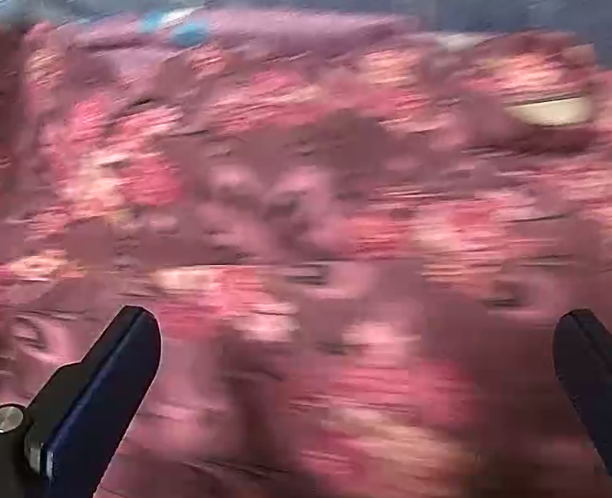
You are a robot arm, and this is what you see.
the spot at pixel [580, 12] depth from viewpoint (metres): 0.231
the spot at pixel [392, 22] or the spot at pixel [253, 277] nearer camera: spot at pixel [253, 277]
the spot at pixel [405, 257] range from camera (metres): 0.174
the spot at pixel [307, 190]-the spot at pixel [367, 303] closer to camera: spot at pixel [367, 303]
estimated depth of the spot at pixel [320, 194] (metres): 0.191
